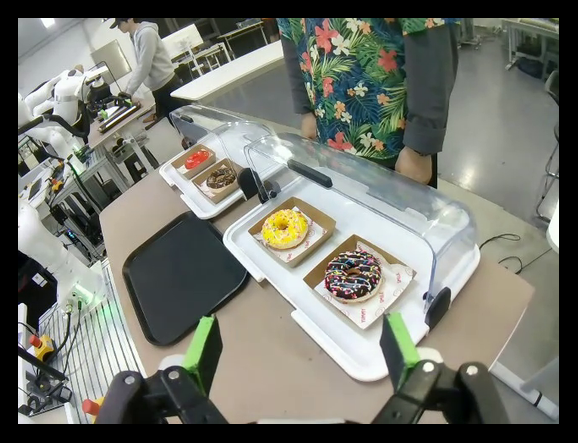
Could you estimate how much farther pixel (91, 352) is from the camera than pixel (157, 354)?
204 millimeters.
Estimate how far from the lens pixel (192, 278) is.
632 millimeters.
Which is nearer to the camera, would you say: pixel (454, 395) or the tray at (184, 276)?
Pixel (454, 395).
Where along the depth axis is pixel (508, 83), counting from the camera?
2442 millimeters.
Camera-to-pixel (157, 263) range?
703 millimeters.
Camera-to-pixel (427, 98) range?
483 millimeters.
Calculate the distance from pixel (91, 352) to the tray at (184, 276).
448 millimeters.
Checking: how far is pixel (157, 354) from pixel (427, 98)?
697 millimeters.
